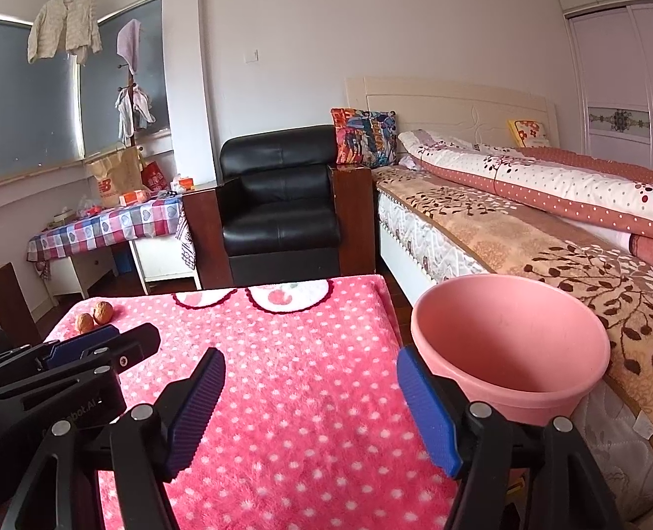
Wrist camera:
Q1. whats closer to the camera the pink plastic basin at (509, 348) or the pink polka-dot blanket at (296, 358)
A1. the pink polka-dot blanket

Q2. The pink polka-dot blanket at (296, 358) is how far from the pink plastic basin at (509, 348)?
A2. 29.9cm

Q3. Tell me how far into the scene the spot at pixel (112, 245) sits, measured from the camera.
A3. 187.0cm

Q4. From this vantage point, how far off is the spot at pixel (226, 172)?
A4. 182.2cm

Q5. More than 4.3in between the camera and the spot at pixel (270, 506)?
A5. yes

